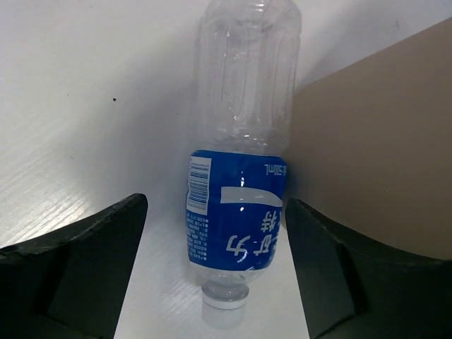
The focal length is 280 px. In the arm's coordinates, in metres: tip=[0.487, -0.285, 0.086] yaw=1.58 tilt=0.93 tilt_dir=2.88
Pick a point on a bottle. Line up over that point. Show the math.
Bottle: at (248, 37)
Spot straight below the gripper: (211, 201)
Gap right in the image ≈ 0.045 m
Gap up in the image ≈ 0.124 m
Image right, in the arm's axes = (cos(yaw), sin(yaw)) = (cos(1.58), sin(1.58)) = (-0.009, 1.000)
Image up, in the arm's axes = (-sin(yaw), cos(yaw)) = (-1.000, -0.009)
Move = gap right × image right + gap up × image up = 0.045 × (-0.009, 1.000) + 0.124 × (-1.000, -0.009) = (-0.124, 0.044) m
Goal = tip + move = (0.487, -0.285) + (-0.124, 0.044) = (0.363, -0.241) m
Length of the move = √((-0.124)² + 0.044²) = 0.132 m
Lined up already (within 0.02 m)? 0.132 ≥ 0.02, so no
